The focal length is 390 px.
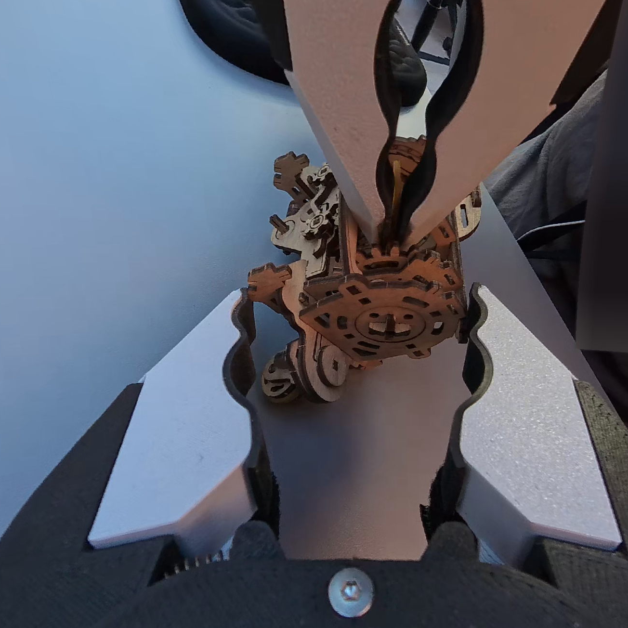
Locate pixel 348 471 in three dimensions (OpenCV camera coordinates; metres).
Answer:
(0.015, 0.064, 0.153)

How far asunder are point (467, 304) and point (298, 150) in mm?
158

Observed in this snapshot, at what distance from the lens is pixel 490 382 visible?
84 millimetres

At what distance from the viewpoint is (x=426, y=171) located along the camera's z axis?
0.10 m

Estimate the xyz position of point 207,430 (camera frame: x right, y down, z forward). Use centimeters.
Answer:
(-2.0, 2.4, 8.1)

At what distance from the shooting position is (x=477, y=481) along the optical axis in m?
0.06

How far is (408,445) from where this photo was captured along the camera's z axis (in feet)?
0.55

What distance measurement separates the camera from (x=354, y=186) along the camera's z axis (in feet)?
0.35

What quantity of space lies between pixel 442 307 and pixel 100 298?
0.12 metres

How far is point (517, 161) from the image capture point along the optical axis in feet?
1.13

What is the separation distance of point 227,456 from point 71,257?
121mm

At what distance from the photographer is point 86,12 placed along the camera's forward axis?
22.3 cm

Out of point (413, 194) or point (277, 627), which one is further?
point (413, 194)

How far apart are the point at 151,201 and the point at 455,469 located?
168 millimetres

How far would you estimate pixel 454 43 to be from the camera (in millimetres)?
150

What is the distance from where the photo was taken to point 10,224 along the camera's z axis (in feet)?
0.51

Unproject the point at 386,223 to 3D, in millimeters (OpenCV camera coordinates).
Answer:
(23, -27, 117)

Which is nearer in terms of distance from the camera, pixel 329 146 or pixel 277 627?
pixel 277 627

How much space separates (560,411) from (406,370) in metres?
0.11

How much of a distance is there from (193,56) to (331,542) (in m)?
0.26
